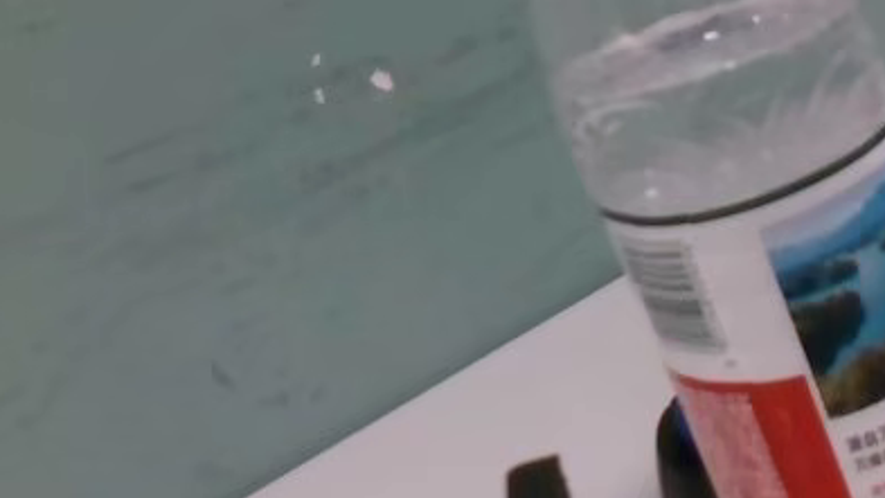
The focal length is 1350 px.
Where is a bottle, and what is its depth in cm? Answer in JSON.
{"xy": [746, 136], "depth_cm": 24.6}
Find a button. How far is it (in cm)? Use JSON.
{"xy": [690, 496], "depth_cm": 36.2}
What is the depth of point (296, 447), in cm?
53.6
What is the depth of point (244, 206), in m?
0.518
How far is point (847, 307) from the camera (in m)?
0.254
